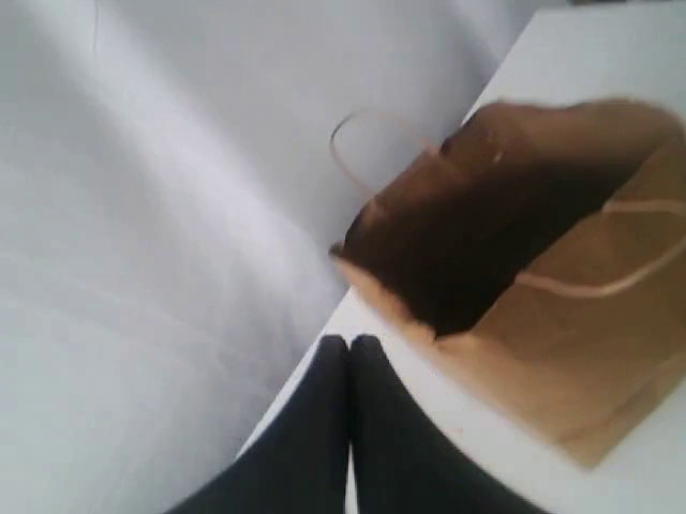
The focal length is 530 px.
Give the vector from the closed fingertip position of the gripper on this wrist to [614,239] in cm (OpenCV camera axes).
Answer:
(16.4, -2.8, 20.3)

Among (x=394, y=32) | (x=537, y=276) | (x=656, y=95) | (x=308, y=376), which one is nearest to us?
(x=308, y=376)

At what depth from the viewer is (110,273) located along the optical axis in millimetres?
609

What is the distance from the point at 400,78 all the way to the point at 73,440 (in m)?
0.654

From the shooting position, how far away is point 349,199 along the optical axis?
2.628 feet

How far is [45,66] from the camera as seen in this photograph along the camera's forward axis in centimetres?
52.7

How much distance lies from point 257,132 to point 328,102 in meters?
0.118

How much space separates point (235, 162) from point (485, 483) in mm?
638

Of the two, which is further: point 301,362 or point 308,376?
point 301,362

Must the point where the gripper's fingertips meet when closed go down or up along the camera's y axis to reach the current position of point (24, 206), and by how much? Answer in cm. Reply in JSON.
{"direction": "up", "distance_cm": 5.9}

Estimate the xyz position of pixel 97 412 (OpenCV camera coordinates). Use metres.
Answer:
(-0.292, 0.215, 0.636)

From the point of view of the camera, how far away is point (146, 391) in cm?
66.7

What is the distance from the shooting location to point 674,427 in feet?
1.484

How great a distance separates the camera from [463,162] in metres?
0.503

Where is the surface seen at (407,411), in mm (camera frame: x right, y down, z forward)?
(11, 28, 84)

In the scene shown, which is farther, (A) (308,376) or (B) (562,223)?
(B) (562,223)

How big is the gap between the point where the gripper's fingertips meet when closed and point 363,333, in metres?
0.598

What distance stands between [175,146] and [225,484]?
602 millimetres

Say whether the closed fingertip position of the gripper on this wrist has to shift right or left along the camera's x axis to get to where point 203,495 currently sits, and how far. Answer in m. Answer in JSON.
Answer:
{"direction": "left", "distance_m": 0.018}

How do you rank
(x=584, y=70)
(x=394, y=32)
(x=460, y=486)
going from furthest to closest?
(x=394, y=32)
(x=584, y=70)
(x=460, y=486)

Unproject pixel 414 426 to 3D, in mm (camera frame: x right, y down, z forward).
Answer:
(11, 29, 79)

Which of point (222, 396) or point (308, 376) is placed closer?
point (308, 376)

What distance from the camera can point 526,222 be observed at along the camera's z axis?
0.555m

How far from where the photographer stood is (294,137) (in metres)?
0.717

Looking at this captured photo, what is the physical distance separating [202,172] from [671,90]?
21.90 inches

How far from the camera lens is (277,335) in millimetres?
772

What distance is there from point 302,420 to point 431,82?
82.7 cm
